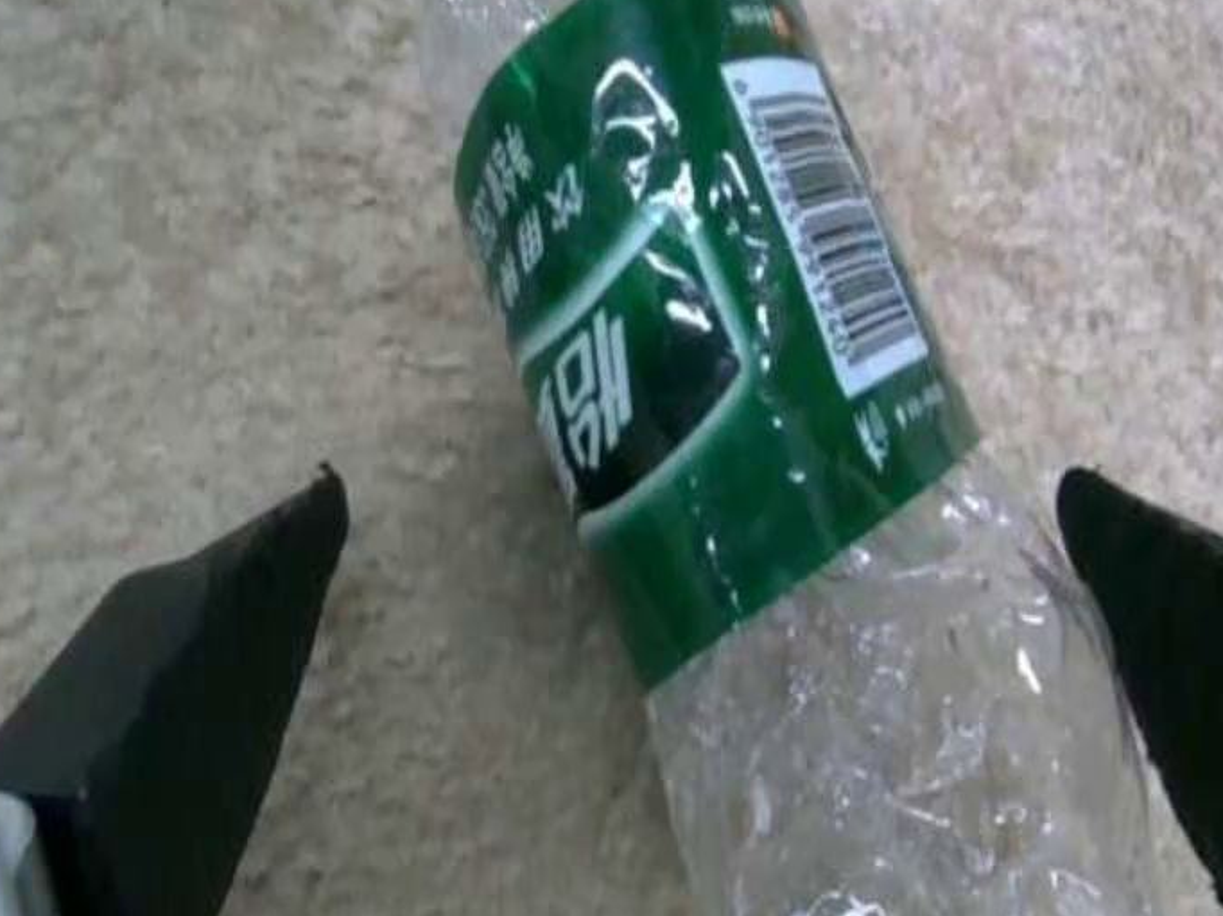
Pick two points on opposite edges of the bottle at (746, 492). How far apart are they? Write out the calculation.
True size ≈ 4.9 cm
Edge pixels: (587, 545), (971, 419)
Apparent size = √((971 - 587)² + (545 - 419)²) = 404 px
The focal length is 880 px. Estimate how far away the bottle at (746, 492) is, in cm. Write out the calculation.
Distance from the camera = focal length · true size / apparent size = 880 · 4.9 / 404 = 10.7 cm
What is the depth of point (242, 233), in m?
0.152
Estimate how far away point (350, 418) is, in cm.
14.9
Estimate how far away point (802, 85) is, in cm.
10.6
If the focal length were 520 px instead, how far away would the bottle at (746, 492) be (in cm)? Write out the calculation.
Distance from the camera = focal length · true size / apparent size = 520 · 4.9 / 404 = 6.3 cm
